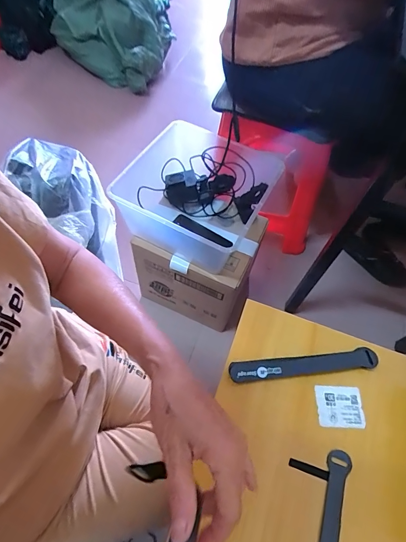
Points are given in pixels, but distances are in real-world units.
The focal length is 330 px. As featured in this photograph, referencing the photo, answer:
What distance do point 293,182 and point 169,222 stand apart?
2.232 ft

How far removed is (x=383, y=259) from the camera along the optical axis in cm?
110.7

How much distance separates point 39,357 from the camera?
29.0 centimetres

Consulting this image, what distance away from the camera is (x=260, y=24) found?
60.4 cm

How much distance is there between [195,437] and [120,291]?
16.3cm

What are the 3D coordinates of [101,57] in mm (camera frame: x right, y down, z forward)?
(-499, -1045, 1598)

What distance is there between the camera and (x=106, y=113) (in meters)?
1.91

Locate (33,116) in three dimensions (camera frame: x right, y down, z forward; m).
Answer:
(-0.975, -0.891, 1.876)

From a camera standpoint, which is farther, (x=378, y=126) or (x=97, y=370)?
(x=378, y=126)

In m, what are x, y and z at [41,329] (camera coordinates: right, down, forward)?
(-0.146, 0.053, 0.295)

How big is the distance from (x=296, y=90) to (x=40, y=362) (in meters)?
0.73

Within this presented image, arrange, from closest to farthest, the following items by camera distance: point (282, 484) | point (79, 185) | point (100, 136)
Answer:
point (282, 484) < point (79, 185) < point (100, 136)

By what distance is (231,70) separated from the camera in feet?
2.42

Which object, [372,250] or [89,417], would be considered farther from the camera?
[372,250]

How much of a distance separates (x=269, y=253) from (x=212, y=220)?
36.6 centimetres

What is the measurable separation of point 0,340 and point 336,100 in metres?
0.83

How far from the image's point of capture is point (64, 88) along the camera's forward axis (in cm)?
185.3

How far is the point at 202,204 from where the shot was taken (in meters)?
0.86

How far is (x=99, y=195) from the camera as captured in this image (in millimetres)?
1011

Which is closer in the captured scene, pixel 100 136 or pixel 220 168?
pixel 220 168

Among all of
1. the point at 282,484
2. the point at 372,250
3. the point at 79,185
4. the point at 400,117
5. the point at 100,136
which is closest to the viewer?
the point at 282,484

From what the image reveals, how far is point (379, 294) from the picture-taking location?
3.663ft

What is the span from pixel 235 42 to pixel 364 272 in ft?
2.70
